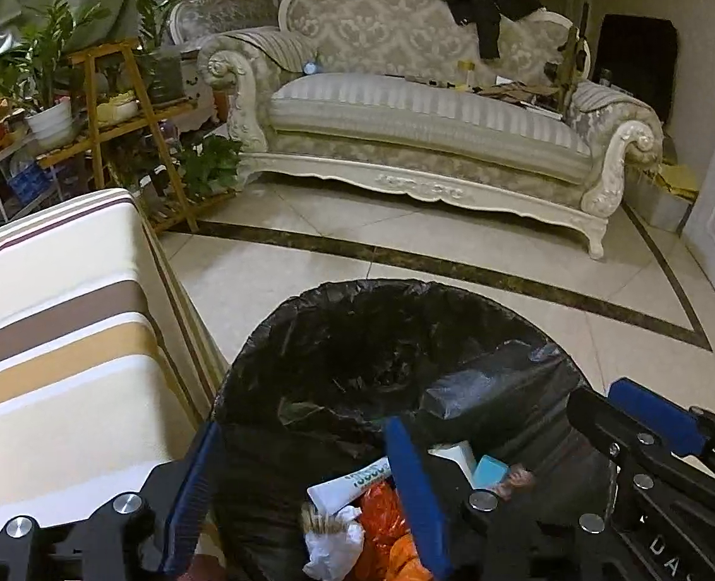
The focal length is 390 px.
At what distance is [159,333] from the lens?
8.10 inches

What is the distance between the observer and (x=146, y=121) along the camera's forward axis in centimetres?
100.1

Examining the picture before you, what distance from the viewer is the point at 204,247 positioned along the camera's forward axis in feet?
4.227

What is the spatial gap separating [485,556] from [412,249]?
4.345 ft

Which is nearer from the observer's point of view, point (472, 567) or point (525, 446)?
point (472, 567)

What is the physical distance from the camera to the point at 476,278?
1257 millimetres

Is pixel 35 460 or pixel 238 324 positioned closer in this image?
pixel 35 460

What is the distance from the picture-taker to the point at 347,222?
4.771 feet

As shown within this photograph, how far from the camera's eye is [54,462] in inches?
4.27

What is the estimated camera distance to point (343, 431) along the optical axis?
282 mm

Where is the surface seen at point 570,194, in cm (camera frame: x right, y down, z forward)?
(84.4, -39.1, 133.6)

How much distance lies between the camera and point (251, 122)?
1.414 m

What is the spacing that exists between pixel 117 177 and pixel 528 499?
138.4cm

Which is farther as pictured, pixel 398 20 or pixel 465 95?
pixel 398 20

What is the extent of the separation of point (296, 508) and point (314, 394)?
10.3 cm

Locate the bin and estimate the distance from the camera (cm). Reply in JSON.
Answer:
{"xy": [400, 311], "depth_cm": 32.9}

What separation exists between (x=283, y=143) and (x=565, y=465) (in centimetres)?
149.2

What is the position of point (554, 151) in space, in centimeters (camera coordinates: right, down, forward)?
(72.5, -51.2, 121.6)
